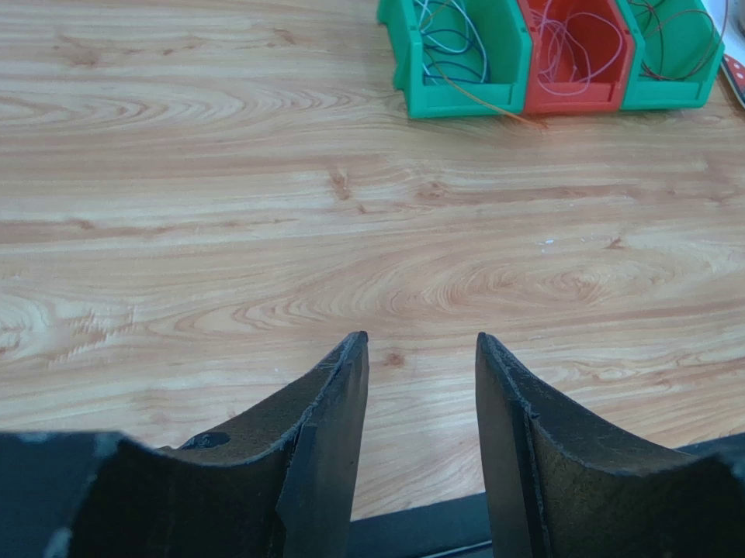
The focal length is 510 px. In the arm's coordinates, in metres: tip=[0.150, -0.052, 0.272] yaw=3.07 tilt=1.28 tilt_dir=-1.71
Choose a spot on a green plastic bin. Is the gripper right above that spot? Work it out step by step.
Green plastic bin: pixel (436, 99)
Where the gripper would land: (346, 437)
Gap right in the image ≈ 0.059 m
Gap up in the image ≈ 0.309 m
Image right, in the arm's axes = (cos(yaw), sin(yaw)) = (cos(3.07), sin(3.07)) = (-0.997, 0.072)
Image up, in the arm's axes = (-sin(yaw), cos(yaw)) = (-0.072, -0.997)
Move = gap right × image right + gap up × image up = 0.059 × (-0.997, 0.072) + 0.309 × (-0.072, -0.997) = (-0.081, -0.304) m
Goal = tip + move = (0.150, -0.052) + (-0.081, -0.304) = (0.069, -0.356) m
Length of the move = √((-0.081)² + (-0.304)²) = 0.315 m
Lined up (within 0.02 m)? 0.315 ≥ 0.02, so no
